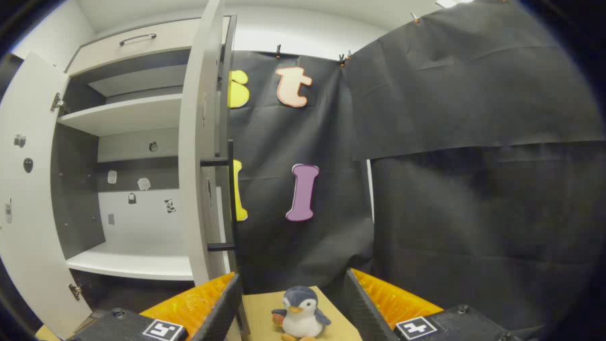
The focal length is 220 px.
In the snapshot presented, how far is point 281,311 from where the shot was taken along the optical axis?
57.2 centimetres

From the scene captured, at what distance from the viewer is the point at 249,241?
35.67 inches

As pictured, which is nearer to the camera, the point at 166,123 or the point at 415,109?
the point at 166,123

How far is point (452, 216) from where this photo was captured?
1.929 feet

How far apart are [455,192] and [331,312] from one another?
69.5 centimetres

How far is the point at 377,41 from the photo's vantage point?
822 mm

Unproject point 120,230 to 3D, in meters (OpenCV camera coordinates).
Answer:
(-0.590, 0.206, 0.493)

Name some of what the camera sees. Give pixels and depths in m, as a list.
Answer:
- toy penguin (299, 314): 0.516 m

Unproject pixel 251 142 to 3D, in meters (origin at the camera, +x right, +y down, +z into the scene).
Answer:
(-0.229, -0.143, 0.948)

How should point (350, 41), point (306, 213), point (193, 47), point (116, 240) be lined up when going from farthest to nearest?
point (350, 41) → point (306, 213) → point (116, 240) → point (193, 47)

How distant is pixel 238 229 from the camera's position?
2.934ft

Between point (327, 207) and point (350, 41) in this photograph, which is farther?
point (350, 41)

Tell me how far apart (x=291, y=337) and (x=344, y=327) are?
20.0 cm

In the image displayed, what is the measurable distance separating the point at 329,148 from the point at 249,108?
44.5 cm

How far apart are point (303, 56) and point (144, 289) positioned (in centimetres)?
140.9

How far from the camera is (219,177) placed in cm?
41.5

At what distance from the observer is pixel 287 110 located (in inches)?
39.67

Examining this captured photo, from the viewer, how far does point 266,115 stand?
3.205 feet
